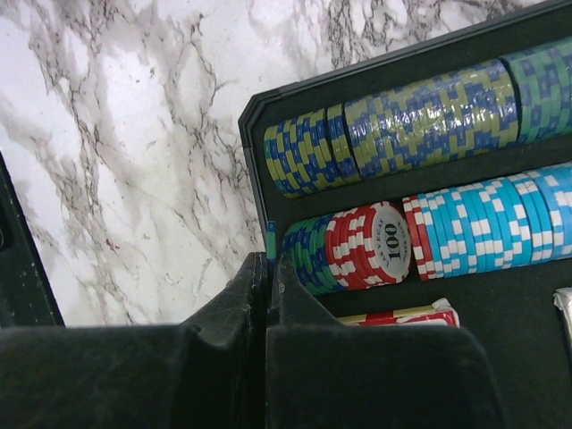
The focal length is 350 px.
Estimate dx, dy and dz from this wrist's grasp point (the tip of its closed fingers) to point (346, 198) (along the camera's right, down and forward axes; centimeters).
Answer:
(3.4, -2.8, 2.4)

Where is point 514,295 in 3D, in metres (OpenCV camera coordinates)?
(0.099, 0.035, 0.153)

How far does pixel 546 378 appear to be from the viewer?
15.0 centimetres

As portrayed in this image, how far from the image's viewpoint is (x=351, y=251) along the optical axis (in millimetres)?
160

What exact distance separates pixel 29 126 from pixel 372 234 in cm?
30.8

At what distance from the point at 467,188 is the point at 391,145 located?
0.124 ft

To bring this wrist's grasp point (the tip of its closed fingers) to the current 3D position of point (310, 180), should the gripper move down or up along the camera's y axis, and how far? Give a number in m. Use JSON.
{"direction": "up", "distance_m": 0.037}

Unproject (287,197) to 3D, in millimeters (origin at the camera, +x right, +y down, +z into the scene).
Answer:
(-1, -10, 181)

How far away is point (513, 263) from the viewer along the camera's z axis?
144 millimetres

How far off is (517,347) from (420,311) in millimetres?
44

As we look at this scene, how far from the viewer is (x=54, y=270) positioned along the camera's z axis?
297 mm

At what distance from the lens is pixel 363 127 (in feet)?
0.504

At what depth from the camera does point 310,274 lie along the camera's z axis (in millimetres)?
168

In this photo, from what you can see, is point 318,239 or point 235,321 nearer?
point 235,321

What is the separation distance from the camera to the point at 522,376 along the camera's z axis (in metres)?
0.153

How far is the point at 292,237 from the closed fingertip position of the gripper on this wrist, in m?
0.026

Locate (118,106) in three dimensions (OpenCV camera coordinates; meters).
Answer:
(-0.133, -0.086, 0.271)

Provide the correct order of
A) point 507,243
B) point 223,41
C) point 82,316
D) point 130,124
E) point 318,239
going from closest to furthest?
point 507,243 < point 318,239 < point 223,41 < point 130,124 < point 82,316

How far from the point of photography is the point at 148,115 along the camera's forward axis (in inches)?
10.36

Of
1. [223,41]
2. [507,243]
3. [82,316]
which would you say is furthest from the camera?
[82,316]

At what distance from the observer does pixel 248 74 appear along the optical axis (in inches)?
9.42

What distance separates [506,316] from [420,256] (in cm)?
4.9

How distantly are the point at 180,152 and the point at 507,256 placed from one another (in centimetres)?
21.4

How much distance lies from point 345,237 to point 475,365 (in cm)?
13.1

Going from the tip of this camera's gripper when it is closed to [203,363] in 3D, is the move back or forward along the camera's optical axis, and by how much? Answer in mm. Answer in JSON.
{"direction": "back", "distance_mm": 105}

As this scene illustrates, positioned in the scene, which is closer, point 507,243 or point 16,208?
point 507,243
